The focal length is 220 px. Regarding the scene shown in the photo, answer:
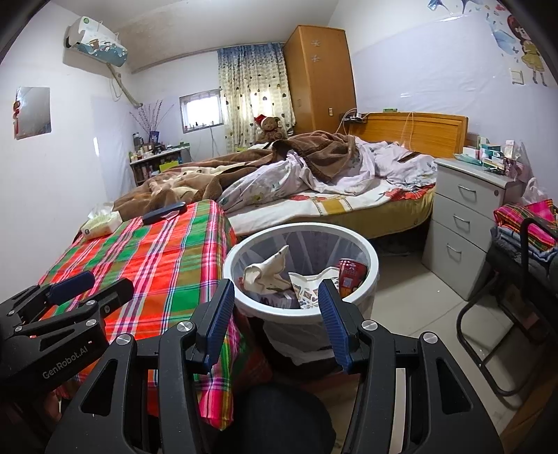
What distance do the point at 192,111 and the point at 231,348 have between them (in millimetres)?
3022

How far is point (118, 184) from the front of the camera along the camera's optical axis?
1846 mm

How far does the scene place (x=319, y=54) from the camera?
1665 mm

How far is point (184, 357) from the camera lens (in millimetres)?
62

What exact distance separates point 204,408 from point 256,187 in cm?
79.2

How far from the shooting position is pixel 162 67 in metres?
2.01

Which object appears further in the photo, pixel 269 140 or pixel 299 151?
pixel 269 140

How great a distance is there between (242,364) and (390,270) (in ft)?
3.25

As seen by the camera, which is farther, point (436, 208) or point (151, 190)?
point (151, 190)

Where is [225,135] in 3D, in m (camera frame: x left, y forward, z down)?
(0.627, 2.589, -1.260)

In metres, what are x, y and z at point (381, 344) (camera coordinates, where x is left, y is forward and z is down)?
(-0.041, 0.065, 0.042)

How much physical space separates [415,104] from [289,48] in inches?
68.14

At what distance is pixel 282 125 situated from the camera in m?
2.59

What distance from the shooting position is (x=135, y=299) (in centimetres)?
27.8

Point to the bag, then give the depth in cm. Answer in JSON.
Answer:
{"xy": [264, 272], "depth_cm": 27.6}

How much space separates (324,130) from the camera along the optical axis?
6.672ft

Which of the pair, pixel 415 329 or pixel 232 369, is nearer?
pixel 232 369

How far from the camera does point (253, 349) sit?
269 mm
